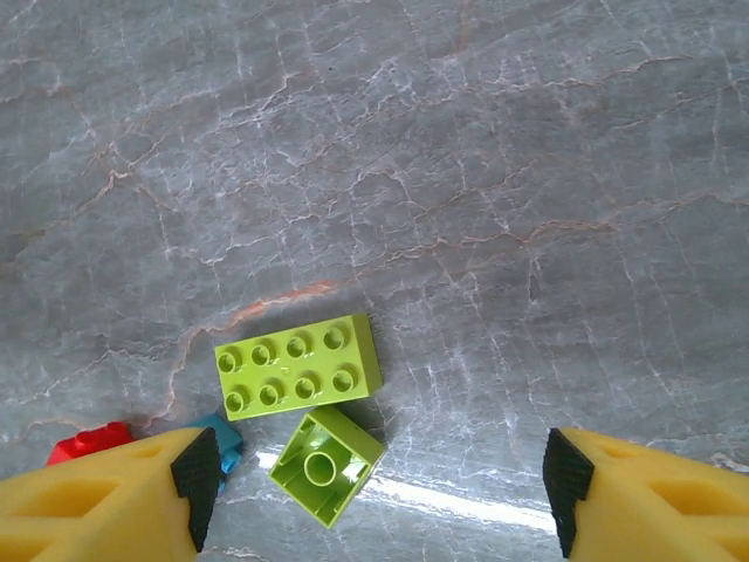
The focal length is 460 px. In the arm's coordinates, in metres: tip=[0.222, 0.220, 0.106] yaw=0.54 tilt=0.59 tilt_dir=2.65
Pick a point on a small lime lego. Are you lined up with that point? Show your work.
Small lime lego: at (328, 465)
Spot straight below the gripper: (457, 375)
Offset right in the image ~ -0.048 m
Offset up in the image ~ -0.034 m
Image right, in the arm's axes = (cos(yaw), sin(yaw)) = (cos(0.54), sin(0.54)) = (0.858, 0.514)
Image up, in the arm's axes = (-sin(yaw), cos(yaw)) = (-0.514, 0.858)
Move = offset right * image right + offset up * image up = -0.048 * (0.858, 0.514) + (-0.034) * (-0.514, 0.858) = (-0.024, -0.054) m
Goal = tip + move = (0.222, 0.220) + (-0.024, -0.054) = (0.198, 0.166) m
Length of the move = sqrt((-0.024)**2 + (-0.054)**2) = 0.059 m
Lined up (within 0.02 m)? 0.059 >= 0.02, so no
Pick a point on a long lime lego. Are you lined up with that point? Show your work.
Long lime lego: at (299, 365)
Spot straight below the gripper: (457, 375)
Offset right in the image ~ -0.059 m
Offset up in the image ~ 0.005 m
Image right, in the arm's axes = (cos(yaw), sin(yaw)) = (cos(0.54), sin(0.54)) = (0.858, 0.514)
Image up, in the arm's axes = (-sin(yaw), cos(yaw)) = (-0.514, 0.858)
Move = offset right * image right + offset up * image up = -0.059 * (0.858, 0.514) + 0.005 * (-0.514, 0.858) = (-0.053, -0.026) m
Goal = tip + move = (0.222, 0.220) + (-0.053, -0.026) = (0.169, 0.194) m
Length of the move = sqrt((-0.053)**2 + (-0.026)**2) = 0.059 m
Lined up (within 0.02 m)? 0.059 >= 0.02, so no
